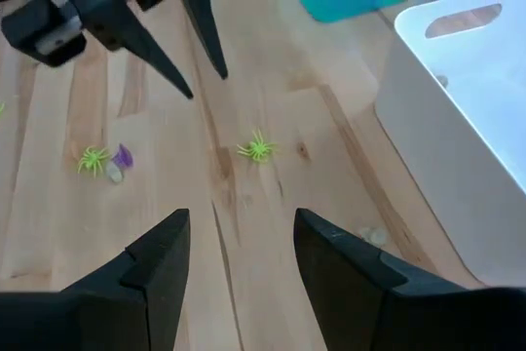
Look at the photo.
To group a napkin with the white bin at 458,126, which side of the photo, left or right, should it be placed on?
right
If you push the lime-green spider at 94,156 sideways from its left side, as seen from the camera, does it move away from the gripper or toward the gripper?
toward the gripper
